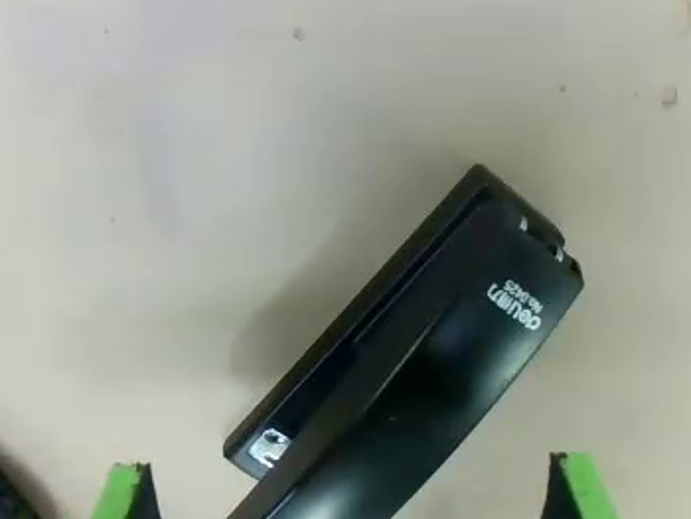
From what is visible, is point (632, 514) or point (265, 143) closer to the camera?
point (265, 143)

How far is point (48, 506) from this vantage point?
23.2 cm

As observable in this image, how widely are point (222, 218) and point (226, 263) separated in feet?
0.04

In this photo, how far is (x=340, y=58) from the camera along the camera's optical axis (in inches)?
6.60

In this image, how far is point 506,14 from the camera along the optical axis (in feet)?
0.54

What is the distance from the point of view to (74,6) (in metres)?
0.16

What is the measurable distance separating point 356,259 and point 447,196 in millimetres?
30

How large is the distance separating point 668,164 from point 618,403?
82 millimetres

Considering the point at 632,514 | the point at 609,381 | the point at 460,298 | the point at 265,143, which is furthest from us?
the point at 632,514

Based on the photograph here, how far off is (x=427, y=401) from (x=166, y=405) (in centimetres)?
9.2

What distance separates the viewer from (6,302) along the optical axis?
0.19 meters

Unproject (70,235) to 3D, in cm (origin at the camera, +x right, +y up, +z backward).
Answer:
(-7.6, 0.7, -18.5)

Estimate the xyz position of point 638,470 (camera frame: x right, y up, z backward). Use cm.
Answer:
(10.6, -7.5, -23.2)

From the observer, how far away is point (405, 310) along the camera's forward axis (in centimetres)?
16.6

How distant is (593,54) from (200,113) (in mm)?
101

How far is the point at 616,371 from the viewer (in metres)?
0.21

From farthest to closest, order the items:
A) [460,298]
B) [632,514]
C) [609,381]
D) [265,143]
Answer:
[632,514], [609,381], [265,143], [460,298]

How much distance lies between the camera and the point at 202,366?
0.21 metres

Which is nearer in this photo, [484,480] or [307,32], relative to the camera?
[307,32]

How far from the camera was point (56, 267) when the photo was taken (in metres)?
0.19

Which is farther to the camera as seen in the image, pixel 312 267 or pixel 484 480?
pixel 484 480

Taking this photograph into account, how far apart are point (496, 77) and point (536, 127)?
0.056ft

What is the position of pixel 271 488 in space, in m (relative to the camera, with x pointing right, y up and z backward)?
(-0.018, -0.057, -0.171)
